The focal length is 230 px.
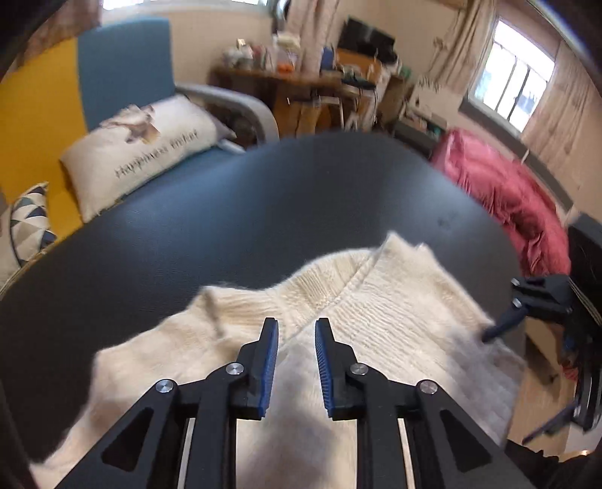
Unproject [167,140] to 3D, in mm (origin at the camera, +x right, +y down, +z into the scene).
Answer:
(-371, -350, 526)

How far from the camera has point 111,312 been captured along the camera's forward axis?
0.154 m

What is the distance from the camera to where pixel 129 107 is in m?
0.499

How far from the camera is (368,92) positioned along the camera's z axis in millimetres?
1304

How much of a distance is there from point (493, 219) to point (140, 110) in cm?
107.9

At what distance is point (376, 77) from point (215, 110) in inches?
61.52

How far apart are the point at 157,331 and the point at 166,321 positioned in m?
0.011

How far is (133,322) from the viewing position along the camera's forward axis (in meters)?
0.155

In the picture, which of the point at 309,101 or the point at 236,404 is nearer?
the point at 236,404

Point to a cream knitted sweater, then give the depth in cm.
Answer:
(395, 324), 16.5 cm

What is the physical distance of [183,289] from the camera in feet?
0.602

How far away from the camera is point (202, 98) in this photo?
60.4 cm

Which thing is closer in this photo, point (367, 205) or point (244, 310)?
point (244, 310)

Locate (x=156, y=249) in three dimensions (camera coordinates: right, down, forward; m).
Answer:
(-0.139, -0.013, 0.201)

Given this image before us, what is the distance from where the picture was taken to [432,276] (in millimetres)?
198

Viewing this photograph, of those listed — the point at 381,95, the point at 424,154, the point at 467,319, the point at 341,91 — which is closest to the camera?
the point at 467,319

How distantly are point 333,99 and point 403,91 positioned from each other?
169.3 cm

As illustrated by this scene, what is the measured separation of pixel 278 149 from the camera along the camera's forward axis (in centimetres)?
35.6
